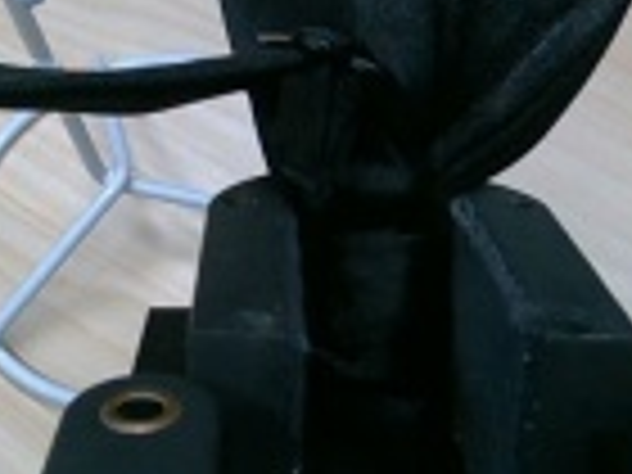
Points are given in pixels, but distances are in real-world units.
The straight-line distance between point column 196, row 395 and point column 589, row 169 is 28.0 centimetres.
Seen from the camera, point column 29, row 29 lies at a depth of 24.6 centimetres.
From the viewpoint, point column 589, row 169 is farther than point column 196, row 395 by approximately 25.9 centimetres.
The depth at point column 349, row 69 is 9.6 centimetres.
